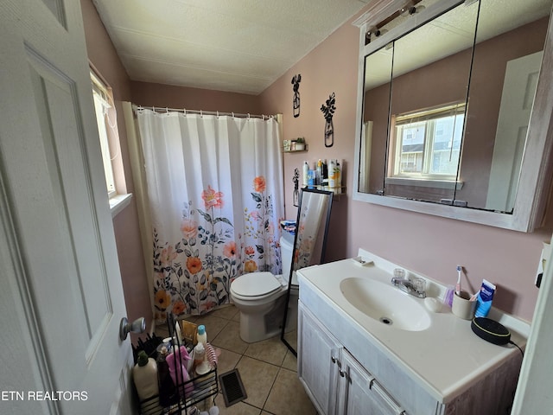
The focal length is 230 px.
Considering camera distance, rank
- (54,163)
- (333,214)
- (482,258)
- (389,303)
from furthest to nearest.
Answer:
(333,214) → (389,303) → (482,258) → (54,163)

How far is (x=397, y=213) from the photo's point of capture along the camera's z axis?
1.25m

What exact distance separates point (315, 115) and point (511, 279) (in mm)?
1502

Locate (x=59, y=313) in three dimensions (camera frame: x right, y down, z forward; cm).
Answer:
(-40, 19, 42)

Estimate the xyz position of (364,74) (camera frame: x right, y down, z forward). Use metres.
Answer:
(0.52, -0.78, 1.35)

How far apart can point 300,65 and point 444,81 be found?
1.23m

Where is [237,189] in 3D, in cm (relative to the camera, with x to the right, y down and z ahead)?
(-40, -18, 235)

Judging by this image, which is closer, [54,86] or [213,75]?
[54,86]

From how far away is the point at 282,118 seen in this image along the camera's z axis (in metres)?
2.34

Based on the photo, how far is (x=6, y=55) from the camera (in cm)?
34

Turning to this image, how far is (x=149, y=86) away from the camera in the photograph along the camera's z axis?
234 centimetres

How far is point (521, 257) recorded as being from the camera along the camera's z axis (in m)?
0.82

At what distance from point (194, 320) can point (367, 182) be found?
79.8 inches

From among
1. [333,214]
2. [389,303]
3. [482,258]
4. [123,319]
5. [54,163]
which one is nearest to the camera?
[54,163]

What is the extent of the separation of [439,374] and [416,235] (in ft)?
2.08

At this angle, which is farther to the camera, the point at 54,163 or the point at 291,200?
the point at 291,200

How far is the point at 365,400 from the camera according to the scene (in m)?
0.92

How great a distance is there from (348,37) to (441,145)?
3.03ft

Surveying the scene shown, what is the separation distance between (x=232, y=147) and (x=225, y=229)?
82cm

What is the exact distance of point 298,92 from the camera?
2.00m

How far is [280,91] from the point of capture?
2.29 m

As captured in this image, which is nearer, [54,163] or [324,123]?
[54,163]

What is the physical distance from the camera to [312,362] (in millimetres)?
1302
